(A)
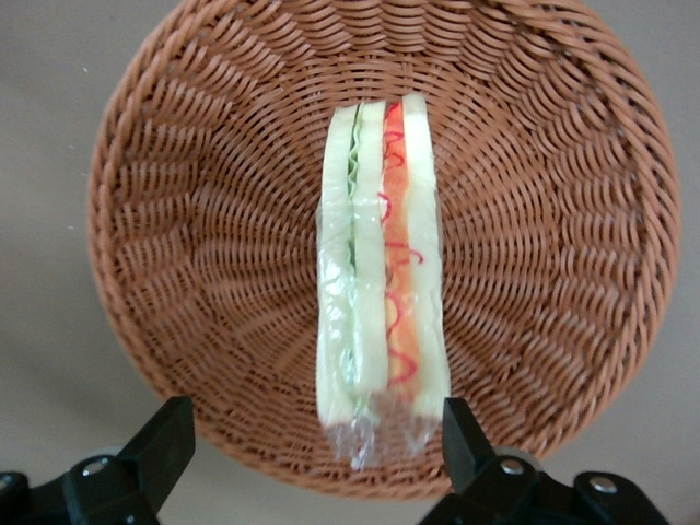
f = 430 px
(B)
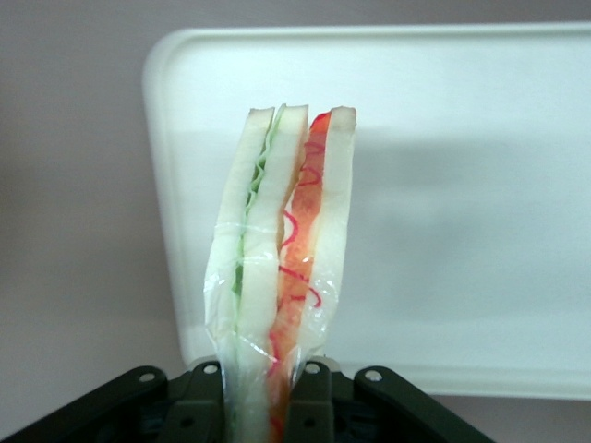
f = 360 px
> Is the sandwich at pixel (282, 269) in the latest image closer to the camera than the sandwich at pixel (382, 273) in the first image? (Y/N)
Y
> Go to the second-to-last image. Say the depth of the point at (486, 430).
~25.5 cm
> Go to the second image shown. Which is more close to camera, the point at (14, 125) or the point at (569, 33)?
The point at (569, 33)
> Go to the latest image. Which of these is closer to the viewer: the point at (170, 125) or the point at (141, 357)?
The point at (170, 125)
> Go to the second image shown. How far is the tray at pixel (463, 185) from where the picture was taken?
~24.1 cm
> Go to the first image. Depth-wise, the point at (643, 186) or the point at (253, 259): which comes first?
The point at (643, 186)
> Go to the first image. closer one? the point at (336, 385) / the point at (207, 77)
The point at (336, 385)
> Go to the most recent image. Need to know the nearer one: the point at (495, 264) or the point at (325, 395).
The point at (325, 395)
